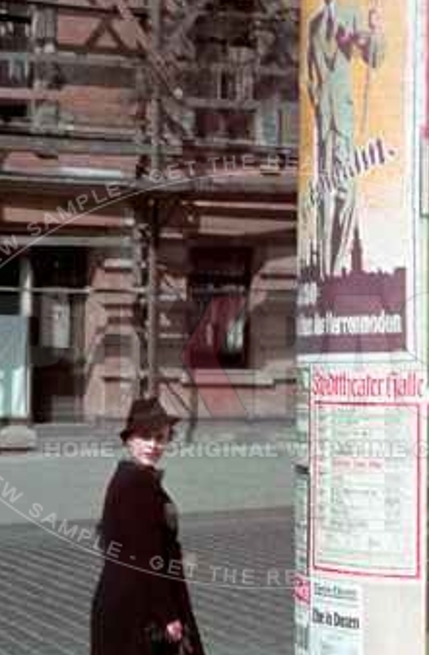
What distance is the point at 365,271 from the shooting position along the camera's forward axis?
19.4 feet

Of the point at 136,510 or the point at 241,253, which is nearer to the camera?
the point at 136,510

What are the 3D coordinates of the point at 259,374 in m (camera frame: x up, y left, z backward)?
(-0.66, -0.63, -22.90)

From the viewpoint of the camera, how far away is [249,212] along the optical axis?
74.8 feet

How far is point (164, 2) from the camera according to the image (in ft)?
72.8

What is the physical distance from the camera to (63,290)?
21210 mm

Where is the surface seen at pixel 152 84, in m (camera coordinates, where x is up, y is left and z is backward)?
(3.24, 0.83, -21.88)

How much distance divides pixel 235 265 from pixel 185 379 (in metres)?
1.89

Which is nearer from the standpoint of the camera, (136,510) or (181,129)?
(136,510)

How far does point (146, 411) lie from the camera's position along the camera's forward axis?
588 centimetres

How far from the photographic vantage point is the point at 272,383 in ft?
75.3

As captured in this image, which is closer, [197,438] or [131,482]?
[131,482]

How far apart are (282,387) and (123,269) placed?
2.95 metres

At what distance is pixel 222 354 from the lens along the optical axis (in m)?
22.9

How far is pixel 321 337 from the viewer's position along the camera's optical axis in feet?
19.9

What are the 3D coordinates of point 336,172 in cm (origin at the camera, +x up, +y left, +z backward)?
(57, -45, -602)

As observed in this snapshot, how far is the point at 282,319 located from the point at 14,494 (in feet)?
23.7

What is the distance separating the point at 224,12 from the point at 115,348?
16.2 feet

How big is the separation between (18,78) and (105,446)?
5.04 meters

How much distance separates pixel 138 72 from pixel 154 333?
3526mm

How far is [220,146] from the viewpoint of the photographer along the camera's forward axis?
881 inches
